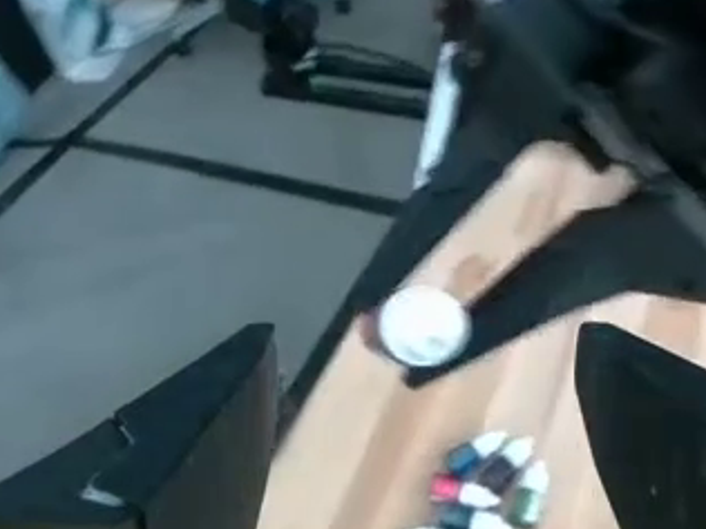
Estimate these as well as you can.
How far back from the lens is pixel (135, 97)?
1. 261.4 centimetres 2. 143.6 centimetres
1. 261.4 centimetres
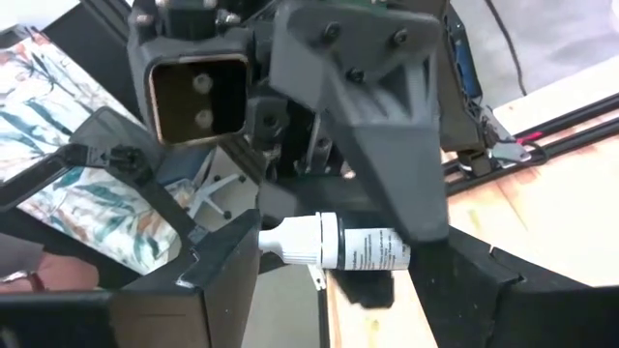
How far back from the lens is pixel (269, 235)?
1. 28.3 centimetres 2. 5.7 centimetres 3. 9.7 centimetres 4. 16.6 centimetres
3. 9.7 centimetres
